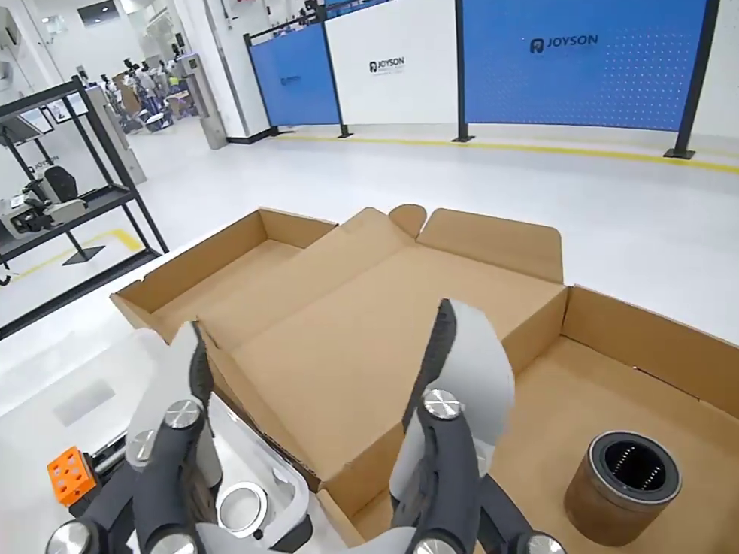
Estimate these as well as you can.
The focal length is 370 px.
Input: Would you say the orange block is wider than 4.7 cm? Return JSON.
Output: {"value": false}
Input: The brown cylinder is how far from the camera in cm? Return JSON.
Output: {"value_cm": 20.4}
Input: Hey, which is nearer the camera, the orange block or the white table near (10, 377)? Return JSON.
Output: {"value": "orange block"}
